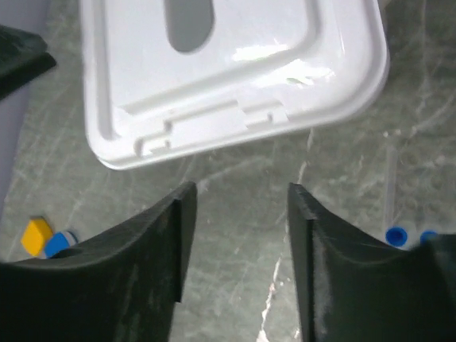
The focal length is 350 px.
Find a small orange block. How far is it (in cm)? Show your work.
Pixel: (36, 235)
Endpoints: (26, 250), (45, 221)
Apparent span = √((45 − 26)² + (250 − 221)²) = 35 px
True span ≈ 5.1 cm
Depth = focal length × true span / apparent span = 350 × 5.1 / 35 = 51.0 cm
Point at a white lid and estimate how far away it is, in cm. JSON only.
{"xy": [277, 69], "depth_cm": 19.8}
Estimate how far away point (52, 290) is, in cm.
4.8
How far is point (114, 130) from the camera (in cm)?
25.0
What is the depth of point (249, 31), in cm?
20.9
